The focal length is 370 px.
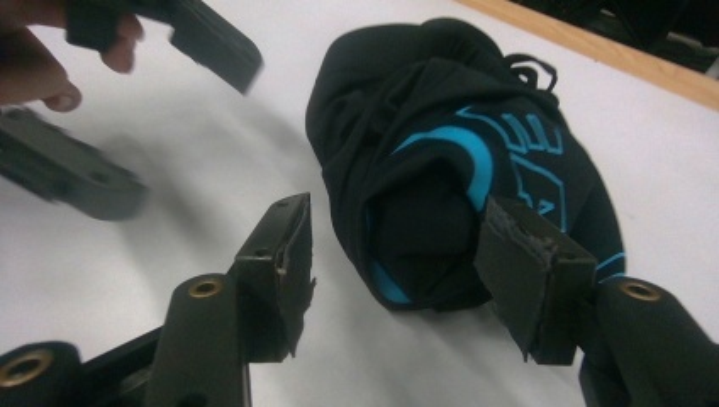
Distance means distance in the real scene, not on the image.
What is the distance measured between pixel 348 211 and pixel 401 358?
0.064m

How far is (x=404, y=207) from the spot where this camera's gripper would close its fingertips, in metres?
0.010

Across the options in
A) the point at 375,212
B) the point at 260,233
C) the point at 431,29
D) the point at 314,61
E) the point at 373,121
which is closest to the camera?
the point at 260,233

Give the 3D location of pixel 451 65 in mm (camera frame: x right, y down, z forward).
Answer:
(39, -58, 155)

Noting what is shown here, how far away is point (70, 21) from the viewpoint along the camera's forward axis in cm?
16.5

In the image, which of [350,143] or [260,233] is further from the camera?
[350,143]

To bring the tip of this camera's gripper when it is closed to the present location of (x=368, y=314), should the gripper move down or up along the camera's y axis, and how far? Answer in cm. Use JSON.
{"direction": "down", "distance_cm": 4.3}

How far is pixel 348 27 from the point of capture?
0.347 m

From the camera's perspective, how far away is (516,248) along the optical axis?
0.080 metres

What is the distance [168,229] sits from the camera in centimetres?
19.2

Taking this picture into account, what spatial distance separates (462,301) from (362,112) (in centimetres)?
9.2

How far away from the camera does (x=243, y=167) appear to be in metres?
0.221

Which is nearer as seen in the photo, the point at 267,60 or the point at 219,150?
the point at 219,150

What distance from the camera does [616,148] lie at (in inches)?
9.49

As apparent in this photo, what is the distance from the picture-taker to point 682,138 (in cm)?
25.0

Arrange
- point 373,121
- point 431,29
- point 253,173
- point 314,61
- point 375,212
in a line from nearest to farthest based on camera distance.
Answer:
point 375,212, point 373,121, point 431,29, point 253,173, point 314,61

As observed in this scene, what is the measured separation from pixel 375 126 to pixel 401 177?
0.142ft

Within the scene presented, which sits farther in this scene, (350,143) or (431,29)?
(431,29)

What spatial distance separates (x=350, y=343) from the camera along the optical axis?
0.509ft

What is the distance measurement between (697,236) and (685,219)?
11 millimetres

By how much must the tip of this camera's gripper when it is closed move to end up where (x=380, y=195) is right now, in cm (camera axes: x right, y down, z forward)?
(-0.2, -0.9, 1.1)

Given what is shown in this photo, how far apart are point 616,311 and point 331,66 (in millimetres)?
179

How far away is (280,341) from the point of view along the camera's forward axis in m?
0.074

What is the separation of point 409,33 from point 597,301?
0.166m

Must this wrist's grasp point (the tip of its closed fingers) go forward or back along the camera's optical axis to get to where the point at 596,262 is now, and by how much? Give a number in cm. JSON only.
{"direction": "back", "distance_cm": 4.5}

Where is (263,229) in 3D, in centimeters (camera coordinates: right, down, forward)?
(-2.1, 0.6, 8.2)

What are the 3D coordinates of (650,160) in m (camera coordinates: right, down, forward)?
(0.187, -0.027, 0.234)
